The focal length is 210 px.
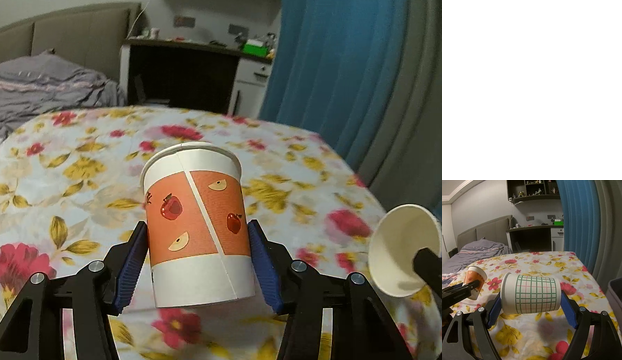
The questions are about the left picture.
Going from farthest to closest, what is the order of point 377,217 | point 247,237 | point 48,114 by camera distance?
point 48,114 > point 377,217 > point 247,237

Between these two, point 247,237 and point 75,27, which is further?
point 75,27

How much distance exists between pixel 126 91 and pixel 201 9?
3.202 ft

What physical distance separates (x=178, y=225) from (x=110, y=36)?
160.1 cm

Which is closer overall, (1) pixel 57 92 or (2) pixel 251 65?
(1) pixel 57 92

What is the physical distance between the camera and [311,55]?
797 millimetres

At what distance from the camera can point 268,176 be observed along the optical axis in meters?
0.345

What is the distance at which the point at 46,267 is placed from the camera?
0.136 metres

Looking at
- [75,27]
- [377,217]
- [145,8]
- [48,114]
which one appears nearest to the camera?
[377,217]

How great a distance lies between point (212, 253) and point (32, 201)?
0.248 m

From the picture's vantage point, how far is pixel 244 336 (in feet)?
0.468

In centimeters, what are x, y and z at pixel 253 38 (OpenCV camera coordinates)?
(31.8, -122.4, 154.1)

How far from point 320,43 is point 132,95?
1.157m

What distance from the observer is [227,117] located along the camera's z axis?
0.528 metres

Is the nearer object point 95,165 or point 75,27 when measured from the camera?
point 95,165

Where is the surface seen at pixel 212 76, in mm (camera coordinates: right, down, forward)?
(-49, -681, 1291)

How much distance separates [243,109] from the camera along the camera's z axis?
134.9 cm

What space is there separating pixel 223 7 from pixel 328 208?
70.38 inches

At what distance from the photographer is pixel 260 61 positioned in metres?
1.163

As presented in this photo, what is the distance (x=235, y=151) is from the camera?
0.387m

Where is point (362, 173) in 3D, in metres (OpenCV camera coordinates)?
(0.447, -0.016, 0.558)

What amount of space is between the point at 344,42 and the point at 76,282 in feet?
3.049

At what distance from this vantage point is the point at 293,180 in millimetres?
354
